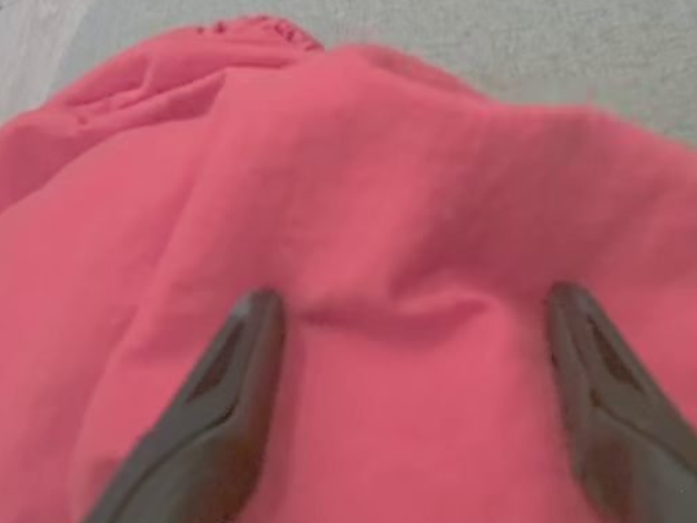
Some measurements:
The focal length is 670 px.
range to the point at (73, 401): 4.7 inches.
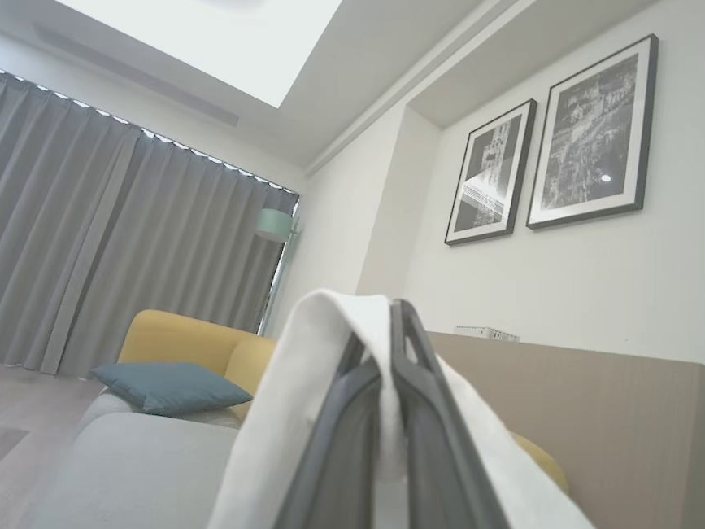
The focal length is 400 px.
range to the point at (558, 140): 56.6 inches.
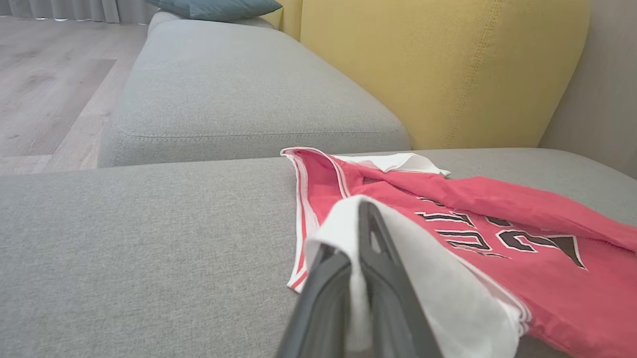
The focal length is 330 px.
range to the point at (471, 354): 4.6 inches.
